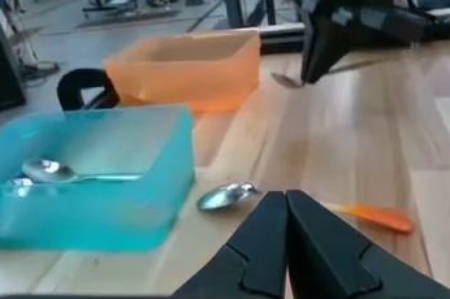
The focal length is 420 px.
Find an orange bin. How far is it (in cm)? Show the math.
Location: (190, 69)
Endpoints: (107, 70), (258, 70)
Size in pixels = 258 − 107 = 151 px
Physical size ≈ 19.0 cm
Depth = focal length × physical size ÷ size in pixels = 420 × 19.0 ÷ 151 = 52.8 cm
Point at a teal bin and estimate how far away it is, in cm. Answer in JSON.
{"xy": [92, 216], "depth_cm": 30.1}
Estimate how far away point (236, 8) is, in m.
1.753
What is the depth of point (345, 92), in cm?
50.9
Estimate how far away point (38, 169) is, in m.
0.399
